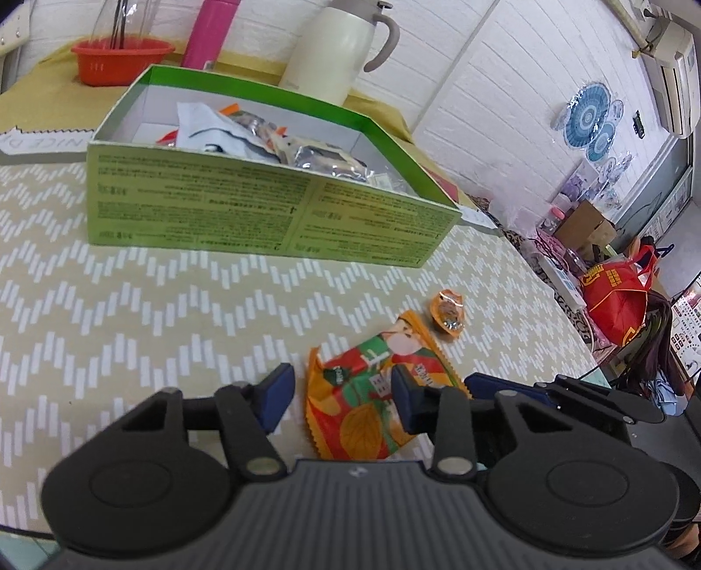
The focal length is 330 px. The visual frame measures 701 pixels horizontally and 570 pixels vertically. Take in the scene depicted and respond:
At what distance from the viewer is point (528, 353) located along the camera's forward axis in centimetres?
30.5

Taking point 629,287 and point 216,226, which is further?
point 629,287

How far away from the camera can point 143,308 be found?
0.147 meters

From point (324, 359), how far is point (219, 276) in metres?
0.082

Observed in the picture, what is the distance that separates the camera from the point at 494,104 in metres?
0.775

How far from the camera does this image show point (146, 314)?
0.480 ft

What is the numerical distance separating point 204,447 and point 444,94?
0.862m

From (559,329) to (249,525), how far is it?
0.463 m

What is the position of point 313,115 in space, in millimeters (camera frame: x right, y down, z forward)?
(-58, -213, 350)

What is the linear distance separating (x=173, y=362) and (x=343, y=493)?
124mm

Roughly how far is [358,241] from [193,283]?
0.408 ft

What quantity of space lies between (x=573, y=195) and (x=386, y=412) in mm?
1591

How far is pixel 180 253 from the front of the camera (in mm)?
184

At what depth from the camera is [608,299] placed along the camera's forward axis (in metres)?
0.789

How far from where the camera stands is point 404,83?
657 mm

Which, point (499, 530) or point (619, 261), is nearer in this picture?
point (499, 530)

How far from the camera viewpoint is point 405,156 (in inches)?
12.94

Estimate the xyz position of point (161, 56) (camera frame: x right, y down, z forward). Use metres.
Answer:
(-0.300, -0.354, 0.323)

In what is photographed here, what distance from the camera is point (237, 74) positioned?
1.652 ft

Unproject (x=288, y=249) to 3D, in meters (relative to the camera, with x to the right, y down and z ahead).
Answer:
(-0.052, -0.030, 0.226)

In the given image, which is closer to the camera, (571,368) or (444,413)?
(444,413)

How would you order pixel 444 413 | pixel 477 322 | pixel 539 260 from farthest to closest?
pixel 539 260 → pixel 477 322 → pixel 444 413

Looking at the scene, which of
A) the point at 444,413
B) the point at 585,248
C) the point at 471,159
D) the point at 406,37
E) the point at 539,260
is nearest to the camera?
the point at 444,413
